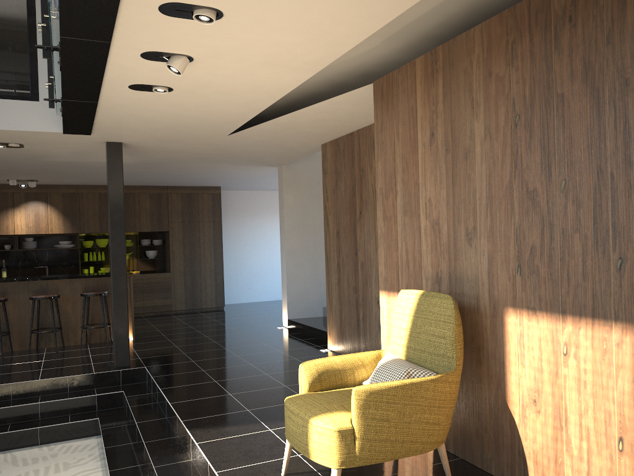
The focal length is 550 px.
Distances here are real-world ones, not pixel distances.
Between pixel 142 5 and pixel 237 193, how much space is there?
1030 centimetres

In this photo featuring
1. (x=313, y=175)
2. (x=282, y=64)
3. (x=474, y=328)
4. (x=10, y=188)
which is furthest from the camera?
(x=10, y=188)

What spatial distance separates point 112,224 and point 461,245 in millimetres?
4540

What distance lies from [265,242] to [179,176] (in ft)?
12.2

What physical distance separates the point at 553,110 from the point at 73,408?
219 inches

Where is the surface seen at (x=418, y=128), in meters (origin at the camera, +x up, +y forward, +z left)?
(0.82, 3.85, -0.71)

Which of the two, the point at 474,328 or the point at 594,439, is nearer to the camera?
the point at 594,439

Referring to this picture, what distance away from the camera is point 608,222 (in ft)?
8.29

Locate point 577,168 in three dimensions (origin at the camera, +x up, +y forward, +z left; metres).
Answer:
(0.37, 2.67, -1.27)

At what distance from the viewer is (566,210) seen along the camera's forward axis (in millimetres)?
2742

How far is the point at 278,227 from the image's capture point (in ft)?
44.5

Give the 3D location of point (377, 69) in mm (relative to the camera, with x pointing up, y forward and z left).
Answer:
(1638, 5101, -561)

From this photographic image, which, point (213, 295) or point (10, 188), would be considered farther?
point (213, 295)

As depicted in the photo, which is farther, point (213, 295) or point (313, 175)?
point (213, 295)

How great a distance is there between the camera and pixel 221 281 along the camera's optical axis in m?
12.1

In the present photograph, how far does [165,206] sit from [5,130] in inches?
230

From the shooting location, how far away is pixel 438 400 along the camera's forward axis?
3.02 metres

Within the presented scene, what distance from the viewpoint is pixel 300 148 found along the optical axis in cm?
744

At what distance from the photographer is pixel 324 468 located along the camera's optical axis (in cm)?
346

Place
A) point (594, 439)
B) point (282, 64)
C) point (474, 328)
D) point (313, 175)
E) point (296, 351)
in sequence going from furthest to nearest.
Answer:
point (313, 175)
point (296, 351)
point (282, 64)
point (474, 328)
point (594, 439)

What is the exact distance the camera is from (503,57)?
10.1ft

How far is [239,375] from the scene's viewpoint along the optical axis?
5958 millimetres

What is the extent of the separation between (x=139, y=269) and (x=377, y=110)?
342 inches
